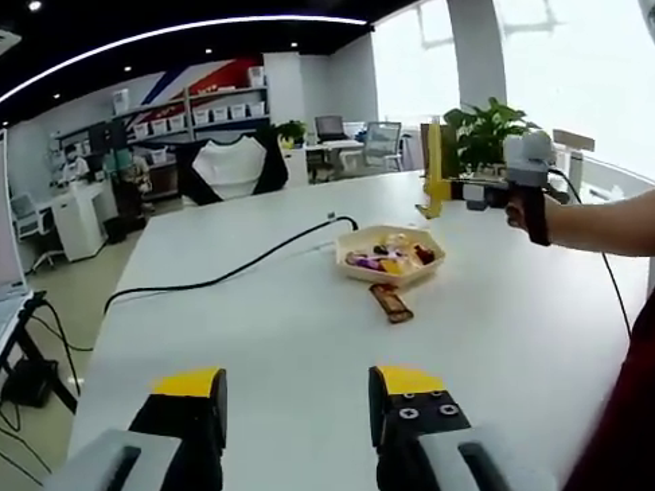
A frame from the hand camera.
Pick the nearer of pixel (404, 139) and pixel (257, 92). Pixel (404, 139) is closest.
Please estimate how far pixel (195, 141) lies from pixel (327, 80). ~4.56m
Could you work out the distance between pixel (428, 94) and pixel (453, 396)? roughly 3.53m
